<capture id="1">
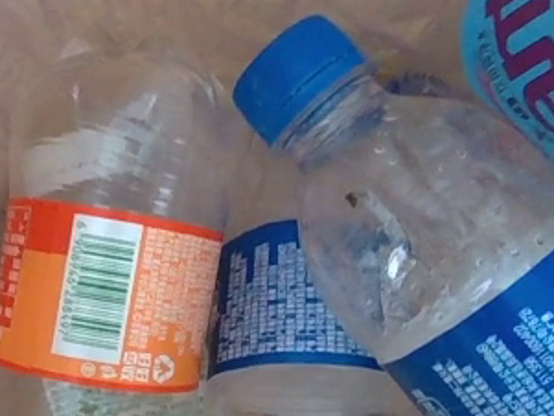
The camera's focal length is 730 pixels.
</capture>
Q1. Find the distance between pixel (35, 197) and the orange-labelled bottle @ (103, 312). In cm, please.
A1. 3.2 centimeters

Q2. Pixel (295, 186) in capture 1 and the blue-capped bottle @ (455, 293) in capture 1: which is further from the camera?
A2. pixel (295, 186) in capture 1

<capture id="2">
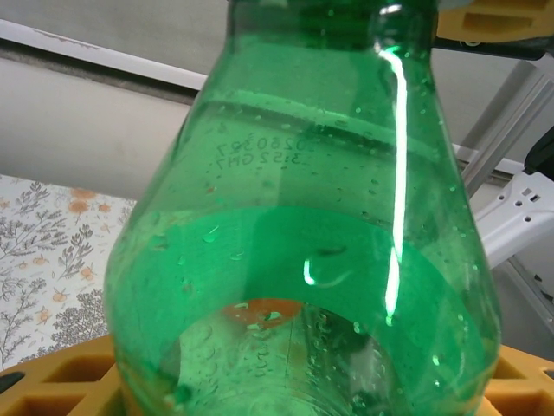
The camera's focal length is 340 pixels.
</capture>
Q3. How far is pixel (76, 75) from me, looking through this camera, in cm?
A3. 58.9 centimeters

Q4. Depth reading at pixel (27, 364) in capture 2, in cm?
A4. 6.8 centimeters

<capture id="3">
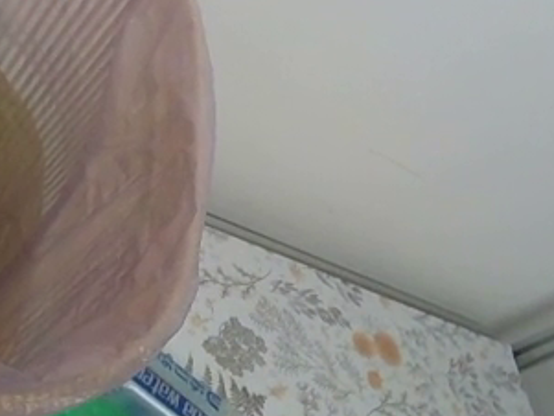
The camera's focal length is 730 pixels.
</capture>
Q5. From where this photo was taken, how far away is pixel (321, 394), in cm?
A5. 68.1 centimeters

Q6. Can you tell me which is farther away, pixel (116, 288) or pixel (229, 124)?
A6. pixel (229, 124)

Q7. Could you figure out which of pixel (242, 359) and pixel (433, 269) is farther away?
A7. pixel (433, 269)

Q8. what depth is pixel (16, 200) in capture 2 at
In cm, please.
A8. 52.4 centimeters

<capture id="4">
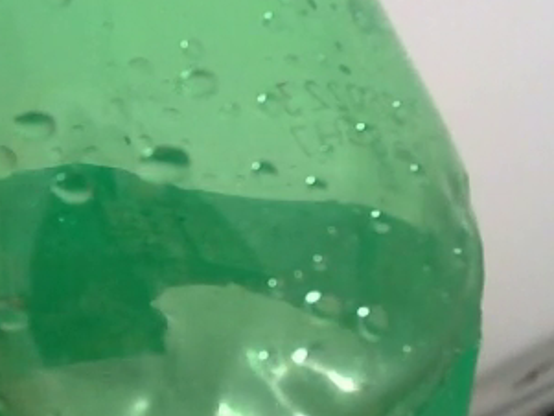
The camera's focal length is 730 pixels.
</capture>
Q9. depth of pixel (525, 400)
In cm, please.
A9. 96.1 centimeters

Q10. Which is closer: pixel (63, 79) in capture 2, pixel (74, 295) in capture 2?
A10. pixel (74, 295) in capture 2

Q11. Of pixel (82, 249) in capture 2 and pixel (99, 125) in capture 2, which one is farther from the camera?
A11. pixel (99, 125) in capture 2

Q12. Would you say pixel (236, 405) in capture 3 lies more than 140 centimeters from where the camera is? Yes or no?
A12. no

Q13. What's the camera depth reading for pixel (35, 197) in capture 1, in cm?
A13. 16.6 centimeters

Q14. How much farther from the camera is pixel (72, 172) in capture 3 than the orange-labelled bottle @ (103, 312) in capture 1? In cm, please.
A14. 12.1 centimeters

